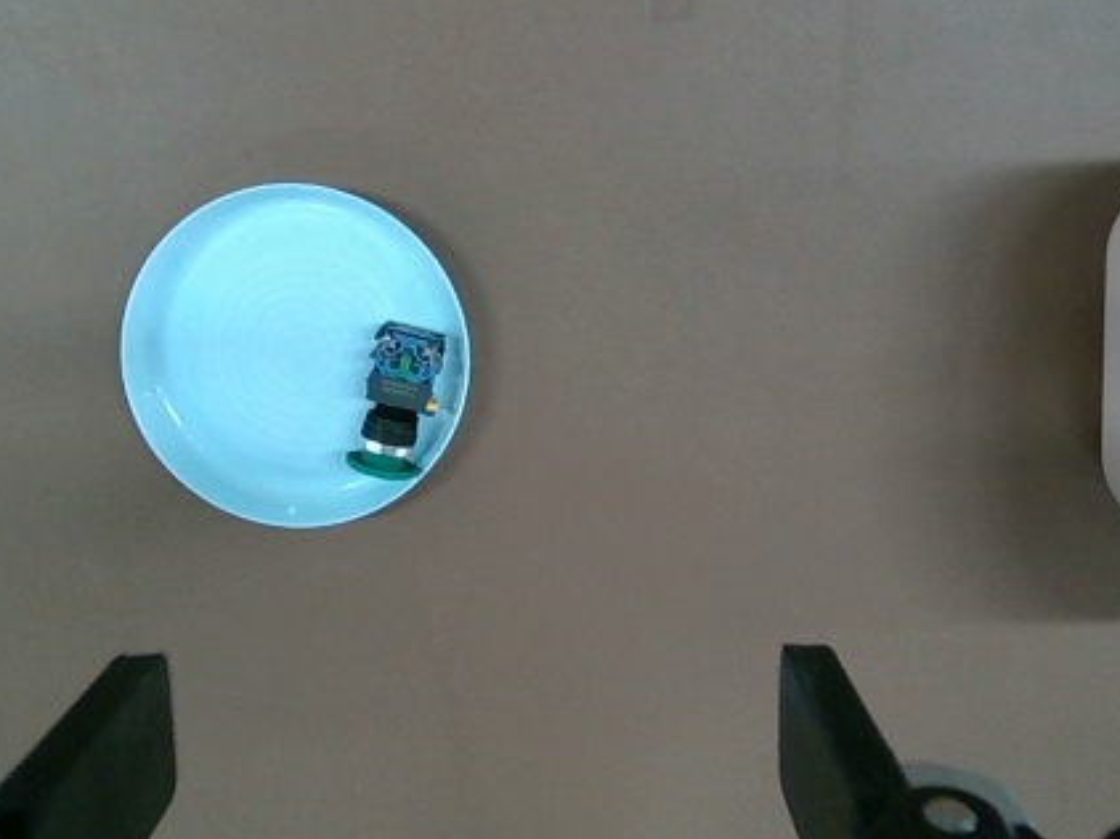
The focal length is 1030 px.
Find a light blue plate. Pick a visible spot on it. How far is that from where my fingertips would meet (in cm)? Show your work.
Where the fingertips would meet: pixel (482, 668), depth ≈ 16.4 cm
Light blue plate: pixel (258, 306), depth ≈ 55.5 cm
Forward = object depth - fingertip depth = 55.5 - 16.4 = 39.1 cm
Right of the fingertips ≈ -14.5 cm
Down from the fingertips ≈ -4.8 cm
Straight-line distance = √(forward² + right² + down²) = √(39.1² + (-14.5)² + (-4.8)²) = 42.0 cm
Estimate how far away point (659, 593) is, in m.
0.572
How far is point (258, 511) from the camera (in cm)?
55.6
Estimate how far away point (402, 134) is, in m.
0.545
